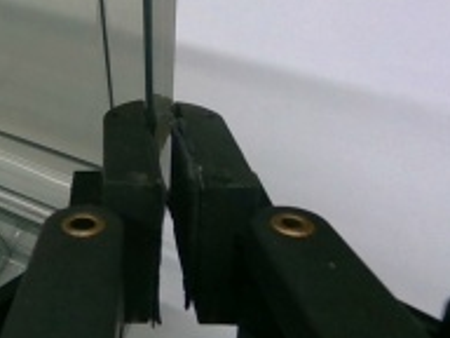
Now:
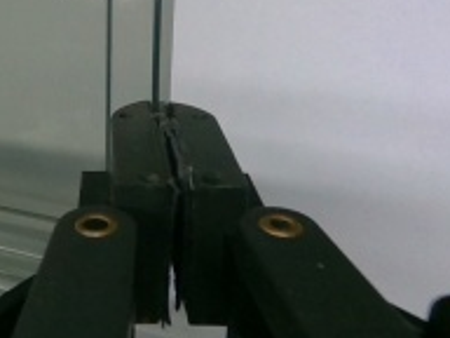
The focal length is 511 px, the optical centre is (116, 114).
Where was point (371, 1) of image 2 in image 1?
[379, 37]
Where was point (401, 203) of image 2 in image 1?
[378, 207]
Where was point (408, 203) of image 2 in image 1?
[384, 208]
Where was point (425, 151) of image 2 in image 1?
[405, 168]
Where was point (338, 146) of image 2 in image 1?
[331, 152]
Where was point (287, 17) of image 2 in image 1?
[303, 38]
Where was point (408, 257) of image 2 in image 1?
[377, 252]
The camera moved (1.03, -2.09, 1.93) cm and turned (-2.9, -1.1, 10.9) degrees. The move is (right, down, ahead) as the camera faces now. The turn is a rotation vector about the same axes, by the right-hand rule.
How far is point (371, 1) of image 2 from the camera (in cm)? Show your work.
Match in image 1: (379, 37)
Lens distortion: small
With the camera's turn undone = (379, 37) rotated by (2.9, 1.1, -10.9) degrees = (372, -41)
Shift in y = -41 - 1 = -42 px
Pixels from centre = -41 - 114 = -155 px
Depth = (focal length * move down - pixels from centre * move ahead) / shift = (511 * (-2.09) - (-155) * 1.93) / (-42) = (-1067.99 - (-299.15)) / (-42) = -768.84 / (-42) = 18.3 cm
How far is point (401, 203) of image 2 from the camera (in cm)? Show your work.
Match in image 1: (378, 207)
Lens distortion: small
With the camera's turn undone = (378, 207) rotated by (2.9, 1.1, -10.9) degrees = (400, 129)
Shift in y = 129 - 203 = -74 px
Pixels from centre = 129 - 114 = 15 px
Depth = (focal length * move down - pixels from centre * move ahead) / shift = (511 * (-2.09) - 15 * 1.93) / (-74) = (-1067.99 - 28.95) / (-74) = -1096.94 / (-74) = 14.8 cm
